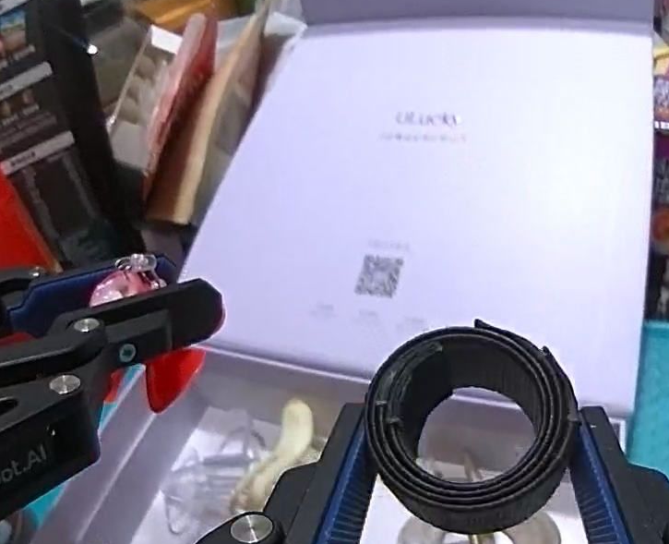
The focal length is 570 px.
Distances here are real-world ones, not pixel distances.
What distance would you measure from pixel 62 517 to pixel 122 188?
0.232 meters

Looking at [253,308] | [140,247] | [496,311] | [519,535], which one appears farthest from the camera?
[140,247]

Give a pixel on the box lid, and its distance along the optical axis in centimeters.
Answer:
(469, 157), 25.6 centimeters

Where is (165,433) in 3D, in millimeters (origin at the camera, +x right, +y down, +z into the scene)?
(-91, 82, 281)

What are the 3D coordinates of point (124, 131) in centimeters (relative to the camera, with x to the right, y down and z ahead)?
(-15.0, -9.4, 36.8)

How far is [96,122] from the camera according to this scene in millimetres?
349

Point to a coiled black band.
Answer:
(469, 439)

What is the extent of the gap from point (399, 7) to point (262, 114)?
10.5 cm

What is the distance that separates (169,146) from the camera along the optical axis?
1.206ft

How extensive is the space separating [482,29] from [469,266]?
0.155 metres

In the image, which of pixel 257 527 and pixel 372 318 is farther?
pixel 372 318

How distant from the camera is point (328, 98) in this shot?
31.2 cm

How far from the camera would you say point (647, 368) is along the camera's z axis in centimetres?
24.4

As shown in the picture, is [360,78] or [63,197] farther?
[63,197]

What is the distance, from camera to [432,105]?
0.280 metres

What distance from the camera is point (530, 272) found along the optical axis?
0.218 metres

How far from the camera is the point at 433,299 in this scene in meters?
0.230

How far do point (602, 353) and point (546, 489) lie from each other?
0.380 ft

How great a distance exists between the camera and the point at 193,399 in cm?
29.7
